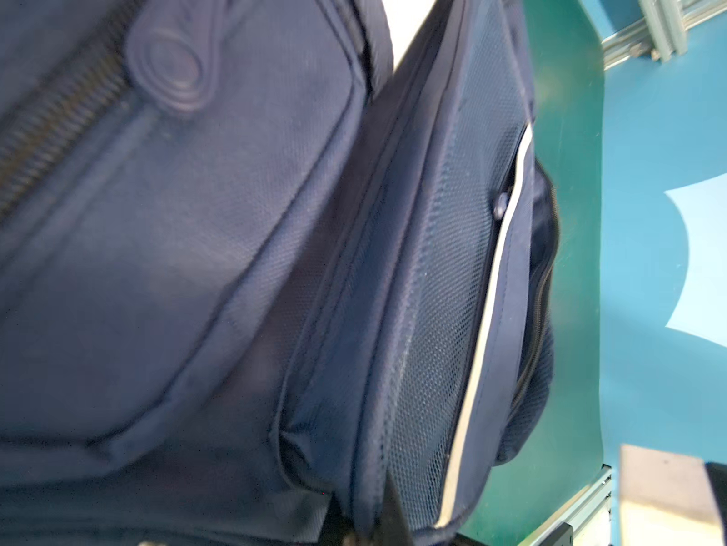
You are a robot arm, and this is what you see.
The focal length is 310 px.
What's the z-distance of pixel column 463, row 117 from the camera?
Around 12.0 cm
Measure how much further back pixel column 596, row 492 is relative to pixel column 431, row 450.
Around 32.9 cm
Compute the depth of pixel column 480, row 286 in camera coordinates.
Around 13.8 cm
